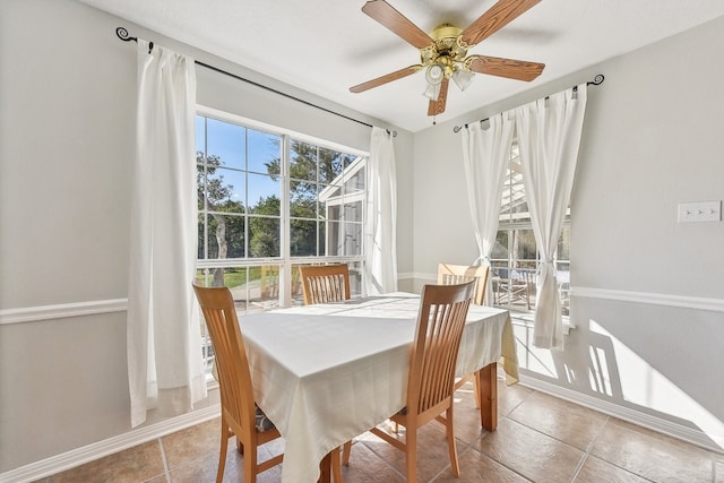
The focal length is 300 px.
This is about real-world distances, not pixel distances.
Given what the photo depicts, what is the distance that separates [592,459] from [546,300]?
3.37 feet

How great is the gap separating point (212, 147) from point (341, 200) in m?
1.26

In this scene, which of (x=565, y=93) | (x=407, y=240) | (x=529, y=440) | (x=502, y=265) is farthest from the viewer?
(x=407, y=240)

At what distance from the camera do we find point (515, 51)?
2.10 meters

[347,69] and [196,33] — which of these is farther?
[347,69]

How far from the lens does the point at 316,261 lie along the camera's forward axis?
283 cm

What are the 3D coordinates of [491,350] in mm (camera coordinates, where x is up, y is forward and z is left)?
(-673, 1845, -803)

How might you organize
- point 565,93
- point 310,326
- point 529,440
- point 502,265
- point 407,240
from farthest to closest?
point 407,240 → point 502,265 → point 565,93 → point 529,440 → point 310,326

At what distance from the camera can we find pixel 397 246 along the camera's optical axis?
351 centimetres

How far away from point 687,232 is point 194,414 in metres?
3.46

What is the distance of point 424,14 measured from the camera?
173 cm

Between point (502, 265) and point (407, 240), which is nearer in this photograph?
point (502, 265)

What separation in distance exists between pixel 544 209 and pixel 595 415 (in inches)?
61.1

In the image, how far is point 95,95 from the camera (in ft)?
5.68

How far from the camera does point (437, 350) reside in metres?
1.38

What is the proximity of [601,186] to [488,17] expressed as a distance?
5.29ft

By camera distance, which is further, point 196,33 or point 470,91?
point 470,91

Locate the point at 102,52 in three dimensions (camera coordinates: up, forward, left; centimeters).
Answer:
(111, 175, 153)

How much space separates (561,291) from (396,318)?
163cm

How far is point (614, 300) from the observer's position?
2166 millimetres

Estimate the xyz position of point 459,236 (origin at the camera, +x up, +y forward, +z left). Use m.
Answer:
(0.05, 3.13, -1.03)

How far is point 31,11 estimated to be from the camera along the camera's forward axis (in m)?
1.56

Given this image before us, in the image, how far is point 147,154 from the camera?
1788mm
